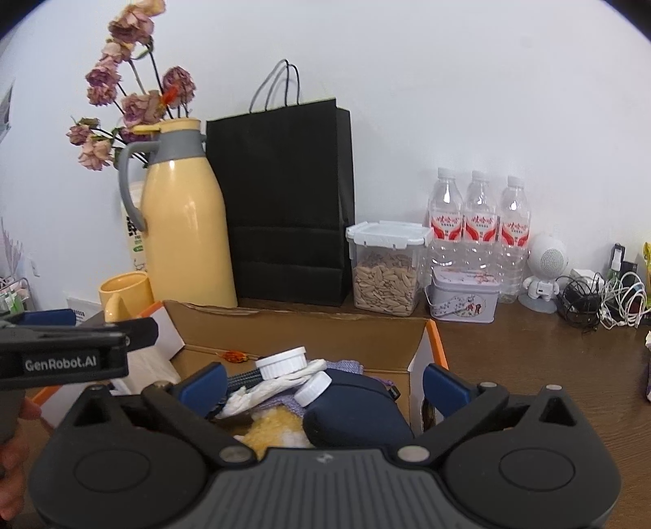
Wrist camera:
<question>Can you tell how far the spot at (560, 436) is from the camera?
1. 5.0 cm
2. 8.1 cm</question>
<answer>1</answer>
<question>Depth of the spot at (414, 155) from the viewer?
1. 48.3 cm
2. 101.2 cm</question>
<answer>1</answer>
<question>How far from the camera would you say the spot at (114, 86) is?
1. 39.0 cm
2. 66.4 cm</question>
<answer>1</answer>
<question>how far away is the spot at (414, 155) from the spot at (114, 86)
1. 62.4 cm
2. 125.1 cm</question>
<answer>1</answer>
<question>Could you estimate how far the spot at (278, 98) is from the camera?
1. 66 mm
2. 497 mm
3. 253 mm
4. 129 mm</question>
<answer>2</answer>
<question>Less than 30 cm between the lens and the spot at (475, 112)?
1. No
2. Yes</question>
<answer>1</answer>
